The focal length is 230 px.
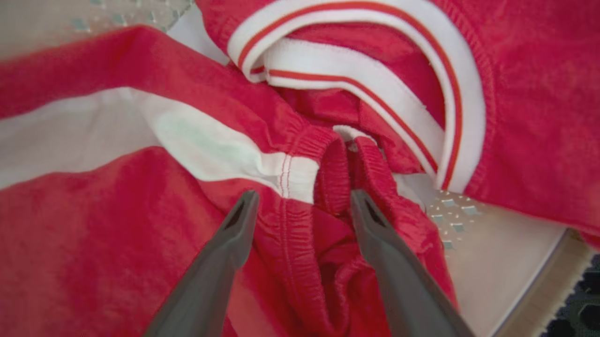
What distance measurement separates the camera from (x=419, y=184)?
14.6 centimetres

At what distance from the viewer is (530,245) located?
0.334 feet

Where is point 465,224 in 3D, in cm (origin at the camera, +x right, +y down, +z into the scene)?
(9.7, 2.7, 13.2)

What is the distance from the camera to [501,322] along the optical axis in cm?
9.6

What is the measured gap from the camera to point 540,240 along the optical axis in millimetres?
99

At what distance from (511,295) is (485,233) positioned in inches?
1.29

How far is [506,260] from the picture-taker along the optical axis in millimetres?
107

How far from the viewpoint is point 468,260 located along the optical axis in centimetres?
12.3

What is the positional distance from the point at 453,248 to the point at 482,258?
0.052ft

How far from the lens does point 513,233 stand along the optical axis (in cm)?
11.0

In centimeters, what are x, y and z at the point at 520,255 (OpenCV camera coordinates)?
(10.4, 3.7, 10.3)

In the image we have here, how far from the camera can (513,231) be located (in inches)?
4.35

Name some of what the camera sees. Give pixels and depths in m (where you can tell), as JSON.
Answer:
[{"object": "basket", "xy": [492, 252], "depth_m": 0.115}, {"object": "red jersey", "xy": [529, 117]}, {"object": "red shorts", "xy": [117, 225]}]
